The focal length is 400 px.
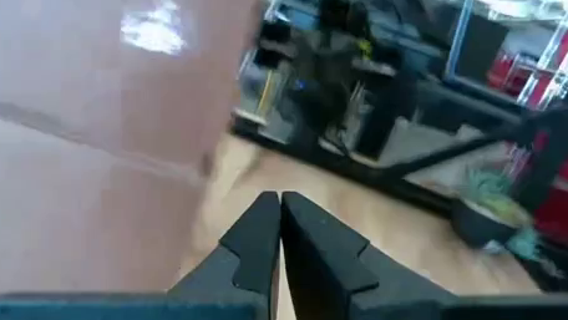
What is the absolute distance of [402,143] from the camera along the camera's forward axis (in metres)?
0.749

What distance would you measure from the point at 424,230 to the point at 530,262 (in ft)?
0.621

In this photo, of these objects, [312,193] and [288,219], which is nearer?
[288,219]

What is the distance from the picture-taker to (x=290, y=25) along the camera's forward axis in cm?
53.5

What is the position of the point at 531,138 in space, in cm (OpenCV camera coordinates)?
(39.7, -3.5, 68.9)

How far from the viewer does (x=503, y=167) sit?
0.707m

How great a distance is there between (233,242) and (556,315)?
0.161 feet

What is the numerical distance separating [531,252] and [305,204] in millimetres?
704

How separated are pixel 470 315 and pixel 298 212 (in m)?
0.057

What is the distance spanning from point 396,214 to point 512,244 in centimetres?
19.4

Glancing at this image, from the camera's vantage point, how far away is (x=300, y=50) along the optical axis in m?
0.534

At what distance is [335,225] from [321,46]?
461mm

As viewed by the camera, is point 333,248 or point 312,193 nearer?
point 333,248

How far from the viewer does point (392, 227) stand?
0.575 m

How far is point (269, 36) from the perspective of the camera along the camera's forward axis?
0.543 meters

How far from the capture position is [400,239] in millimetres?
549

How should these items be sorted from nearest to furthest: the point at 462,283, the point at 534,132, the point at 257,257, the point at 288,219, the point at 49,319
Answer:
1. the point at 49,319
2. the point at 257,257
3. the point at 288,219
4. the point at 462,283
5. the point at 534,132

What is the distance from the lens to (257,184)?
53.2 centimetres

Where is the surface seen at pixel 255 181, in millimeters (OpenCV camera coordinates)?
(-39, 28, 539)

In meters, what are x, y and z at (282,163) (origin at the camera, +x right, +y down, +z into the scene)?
(-0.005, 0.005, 0.638)

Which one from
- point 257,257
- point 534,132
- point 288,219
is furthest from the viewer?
point 534,132

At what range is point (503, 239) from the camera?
0.636 meters

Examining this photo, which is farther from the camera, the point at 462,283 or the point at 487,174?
the point at 487,174
